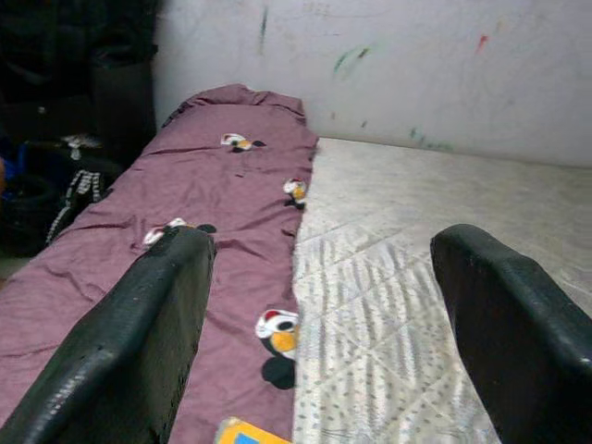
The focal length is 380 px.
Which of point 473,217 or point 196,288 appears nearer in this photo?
point 196,288

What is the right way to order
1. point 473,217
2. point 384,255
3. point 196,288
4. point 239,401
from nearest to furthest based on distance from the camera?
point 196,288, point 239,401, point 384,255, point 473,217

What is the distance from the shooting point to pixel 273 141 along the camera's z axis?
1172mm

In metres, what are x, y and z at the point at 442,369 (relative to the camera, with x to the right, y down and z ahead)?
(0.217, 0.222, 0.556)

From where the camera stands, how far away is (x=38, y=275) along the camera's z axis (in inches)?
24.56

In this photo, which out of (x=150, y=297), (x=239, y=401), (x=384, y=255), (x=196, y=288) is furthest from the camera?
(x=384, y=255)

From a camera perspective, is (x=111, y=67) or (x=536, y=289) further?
(x=111, y=67)

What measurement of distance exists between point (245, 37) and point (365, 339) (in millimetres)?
1088

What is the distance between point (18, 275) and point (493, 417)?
2.455 feet

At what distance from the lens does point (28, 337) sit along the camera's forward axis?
0.51 m

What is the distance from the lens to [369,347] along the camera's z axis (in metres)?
0.58

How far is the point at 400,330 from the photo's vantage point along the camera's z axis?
614mm

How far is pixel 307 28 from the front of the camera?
1.25 m

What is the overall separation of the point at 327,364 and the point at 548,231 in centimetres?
73.5

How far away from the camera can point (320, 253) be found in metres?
0.78

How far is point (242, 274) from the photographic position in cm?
65.2

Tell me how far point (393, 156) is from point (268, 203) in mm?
607

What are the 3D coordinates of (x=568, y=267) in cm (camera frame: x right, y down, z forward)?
(59.2, 10.6, 81.8)

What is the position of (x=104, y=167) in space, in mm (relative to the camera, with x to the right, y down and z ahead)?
(-557, -149, 1103)

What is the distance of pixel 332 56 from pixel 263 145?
0.42 meters

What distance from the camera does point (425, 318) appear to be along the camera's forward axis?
643 mm

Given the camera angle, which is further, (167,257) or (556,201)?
(556,201)

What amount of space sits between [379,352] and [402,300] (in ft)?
0.44
